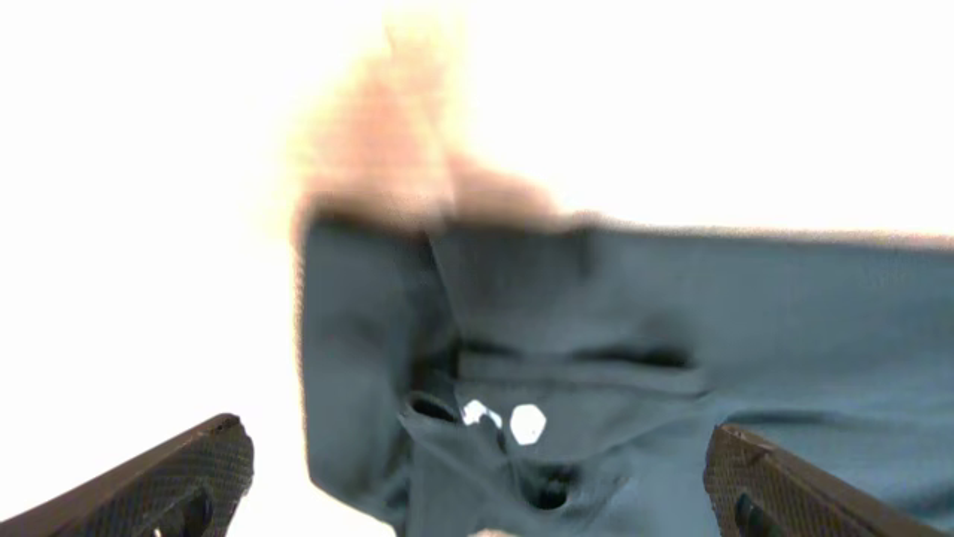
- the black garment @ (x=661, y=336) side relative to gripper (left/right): Right.
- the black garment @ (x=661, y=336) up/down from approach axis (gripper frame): 79 millimeters down.
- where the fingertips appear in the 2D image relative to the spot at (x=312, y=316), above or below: Below.
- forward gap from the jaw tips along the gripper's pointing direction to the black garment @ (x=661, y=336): 154 millimeters.
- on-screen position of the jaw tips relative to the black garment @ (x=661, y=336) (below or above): Below.
